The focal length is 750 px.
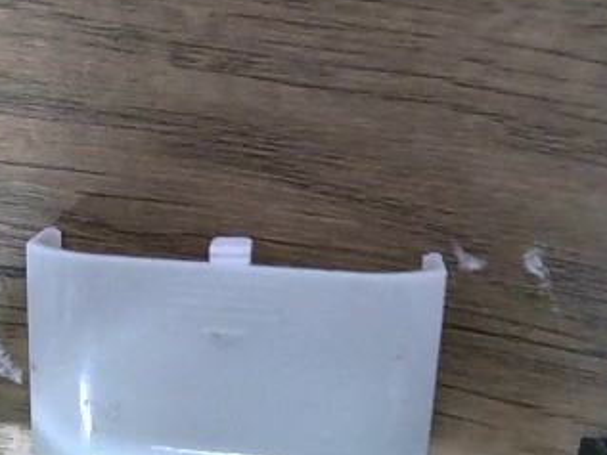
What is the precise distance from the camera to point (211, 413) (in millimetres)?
96

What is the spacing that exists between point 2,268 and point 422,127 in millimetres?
61

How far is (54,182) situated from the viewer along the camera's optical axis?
10.1 centimetres

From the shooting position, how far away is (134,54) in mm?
96

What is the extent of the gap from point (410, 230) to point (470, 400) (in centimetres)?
2.6

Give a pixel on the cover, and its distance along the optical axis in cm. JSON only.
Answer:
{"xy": [234, 379], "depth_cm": 9.5}

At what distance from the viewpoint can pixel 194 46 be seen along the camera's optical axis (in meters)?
0.096

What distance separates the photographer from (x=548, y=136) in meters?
0.097

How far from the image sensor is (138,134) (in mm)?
99

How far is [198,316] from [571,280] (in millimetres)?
50

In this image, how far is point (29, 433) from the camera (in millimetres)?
109

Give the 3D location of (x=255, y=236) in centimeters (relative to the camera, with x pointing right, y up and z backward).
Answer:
(-0.7, -0.1, -10.1)

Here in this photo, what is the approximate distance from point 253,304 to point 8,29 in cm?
4.9

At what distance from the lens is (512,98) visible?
96 mm

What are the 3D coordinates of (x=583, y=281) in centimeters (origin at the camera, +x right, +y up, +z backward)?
(3.7, -0.7, -10.1)
